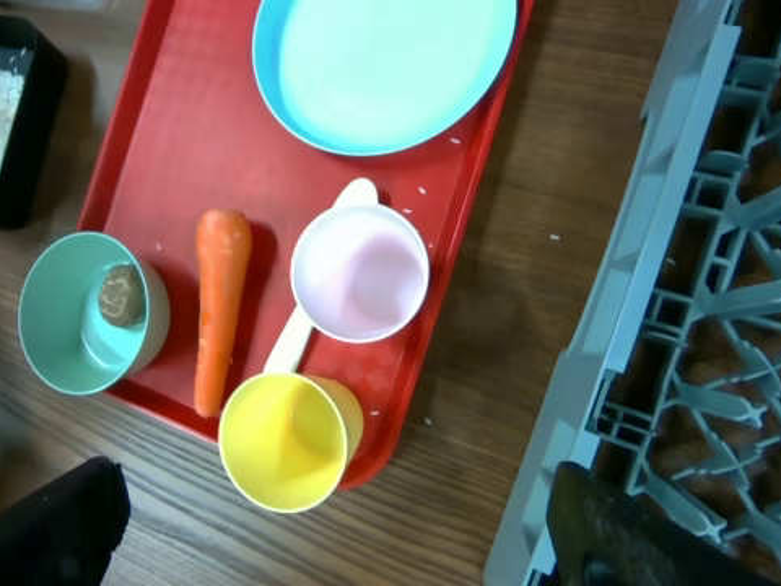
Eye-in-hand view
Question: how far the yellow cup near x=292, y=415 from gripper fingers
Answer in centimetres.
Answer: 26.7

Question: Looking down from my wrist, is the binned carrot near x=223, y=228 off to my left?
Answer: yep

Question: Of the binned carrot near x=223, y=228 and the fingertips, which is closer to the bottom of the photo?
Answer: the fingertips

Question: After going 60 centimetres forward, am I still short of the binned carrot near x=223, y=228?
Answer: nope

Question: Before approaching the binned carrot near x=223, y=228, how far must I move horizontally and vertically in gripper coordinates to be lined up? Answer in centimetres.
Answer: 7.6 to the left, then 4.0 down

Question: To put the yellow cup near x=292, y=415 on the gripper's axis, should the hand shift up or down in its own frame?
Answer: down

